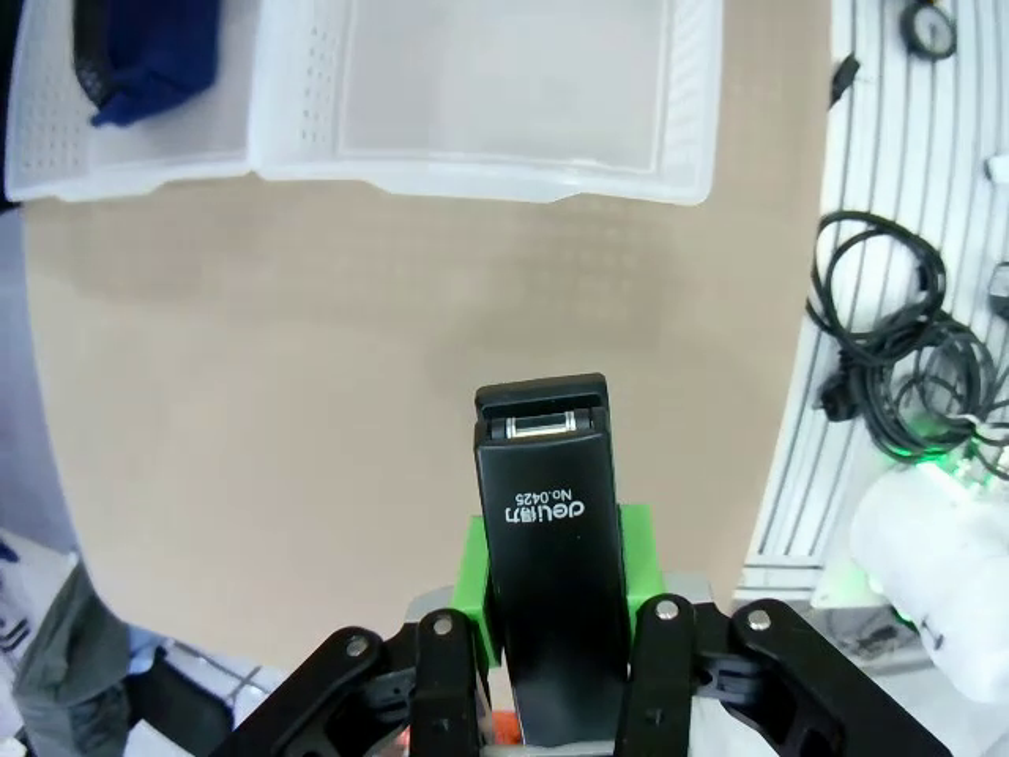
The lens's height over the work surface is 13 inches.
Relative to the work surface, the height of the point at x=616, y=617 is 10 inches.
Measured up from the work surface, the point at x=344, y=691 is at 11 inches.
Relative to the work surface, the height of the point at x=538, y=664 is 10 inches.
